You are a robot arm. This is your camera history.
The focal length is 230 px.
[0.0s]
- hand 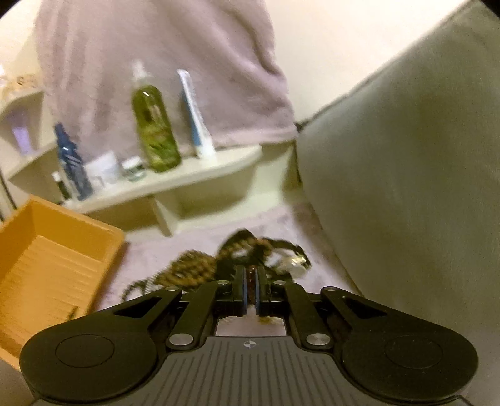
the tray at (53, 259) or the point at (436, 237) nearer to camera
The point at (436, 237) is nearer the lens.
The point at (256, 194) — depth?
I'd estimate 0.417 m.
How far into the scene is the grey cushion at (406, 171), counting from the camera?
About 0.134 m.
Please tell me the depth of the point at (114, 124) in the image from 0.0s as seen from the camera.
The point at (114, 124) in the image from 0.0s sits about 0.323 m away.
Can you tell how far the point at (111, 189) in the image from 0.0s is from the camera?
The depth is 0.333 m.
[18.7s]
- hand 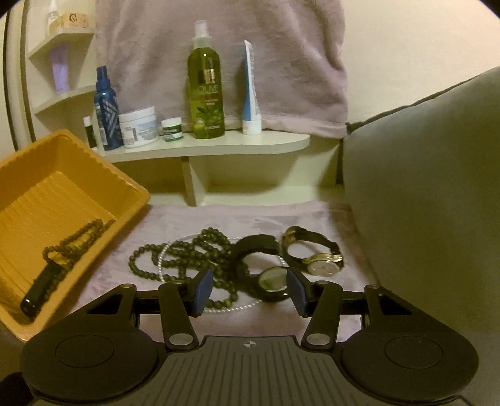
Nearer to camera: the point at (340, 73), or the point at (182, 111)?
the point at (340, 73)
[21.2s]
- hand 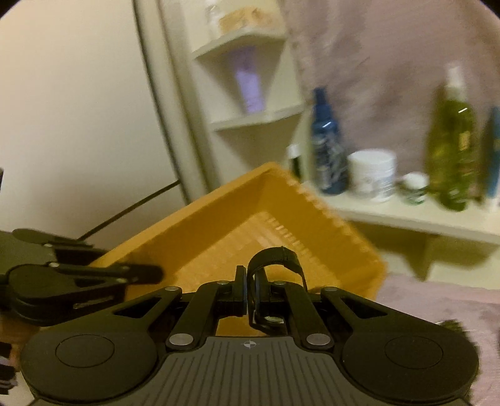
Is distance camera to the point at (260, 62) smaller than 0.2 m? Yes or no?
no
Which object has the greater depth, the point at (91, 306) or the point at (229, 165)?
The point at (229, 165) is further.
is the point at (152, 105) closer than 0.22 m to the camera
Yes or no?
no
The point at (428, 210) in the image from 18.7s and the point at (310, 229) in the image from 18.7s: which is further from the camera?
The point at (310, 229) in the image from 18.7s.
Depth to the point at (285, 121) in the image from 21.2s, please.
Somewhere near 0.364 m.
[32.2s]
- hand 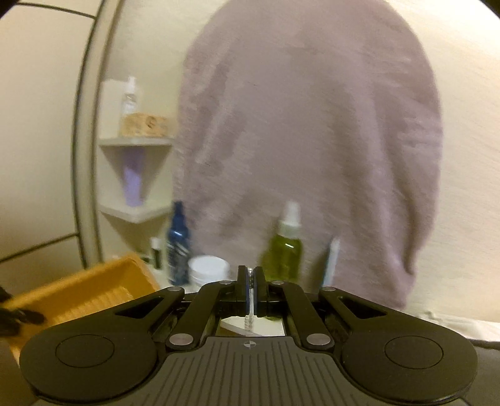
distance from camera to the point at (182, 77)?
That's 0.336 m.
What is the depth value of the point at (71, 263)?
Roughly 0.515 m.
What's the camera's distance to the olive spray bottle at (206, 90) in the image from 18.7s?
About 0.277 m from the camera.
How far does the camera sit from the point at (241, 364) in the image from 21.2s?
Around 0.047 m.
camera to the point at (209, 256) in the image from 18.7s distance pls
Approximately 0.238 m.
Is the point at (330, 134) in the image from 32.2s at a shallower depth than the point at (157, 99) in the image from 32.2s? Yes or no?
yes
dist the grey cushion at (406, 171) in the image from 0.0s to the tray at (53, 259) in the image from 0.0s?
They're about 0.465 m apart.
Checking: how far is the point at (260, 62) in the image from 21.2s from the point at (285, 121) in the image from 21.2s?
Roughly 0.108 m.
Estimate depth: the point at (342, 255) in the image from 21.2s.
The point at (342, 255) in the image from 21.2s sits about 0.274 m away.
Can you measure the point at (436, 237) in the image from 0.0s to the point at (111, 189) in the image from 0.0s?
~0.413 m
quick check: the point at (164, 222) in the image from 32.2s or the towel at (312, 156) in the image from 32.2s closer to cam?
The towel at (312, 156) in the image from 32.2s, it seems.
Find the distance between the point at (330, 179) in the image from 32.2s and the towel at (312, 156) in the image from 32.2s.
Estimated: 0.038 m.
